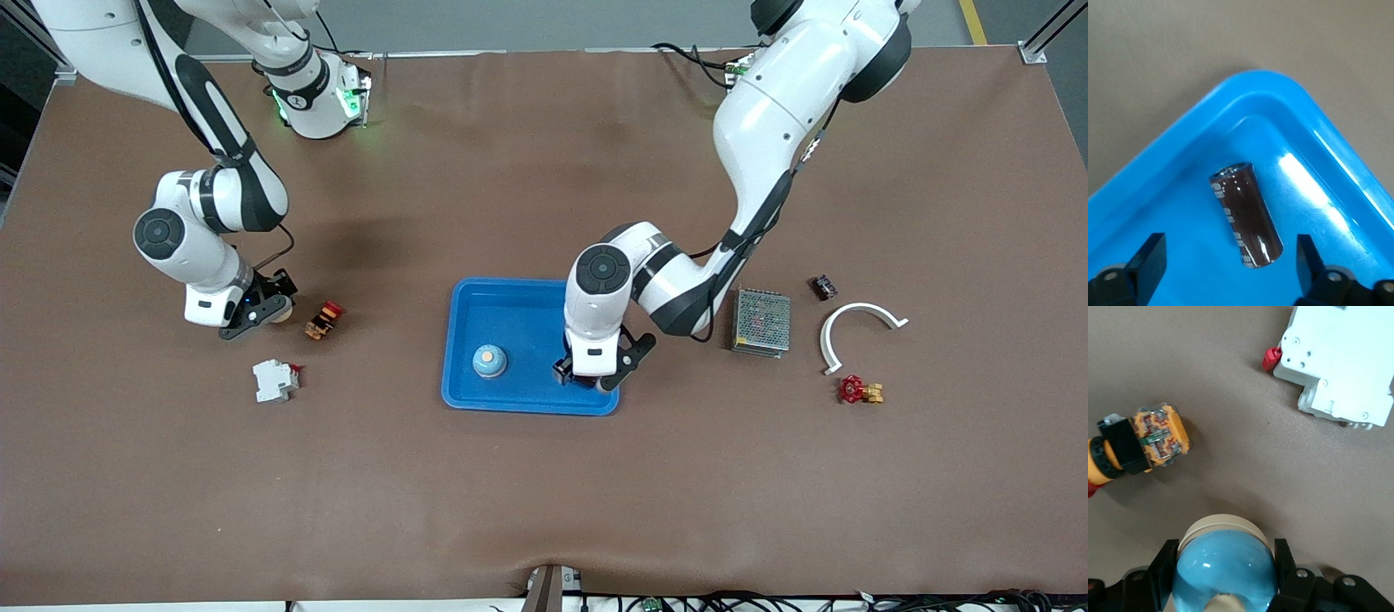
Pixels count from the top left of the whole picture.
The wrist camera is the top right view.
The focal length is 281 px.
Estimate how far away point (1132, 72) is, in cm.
18.2
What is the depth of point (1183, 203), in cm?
18.9
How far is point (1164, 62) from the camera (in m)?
0.183
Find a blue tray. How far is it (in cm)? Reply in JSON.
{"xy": [1253, 94], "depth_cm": 15.9}
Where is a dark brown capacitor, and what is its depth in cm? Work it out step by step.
Location: (1246, 214)
Opposite edges: (1229, 222), (1267, 208)
Apparent span = √((1267 - 1229)² + (222 - 208)²) = 40 px
Real span ≈ 2.5 cm
Depth = focal length × real span / apparent span = 281 × 2.5 / 40 = 17.6 cm
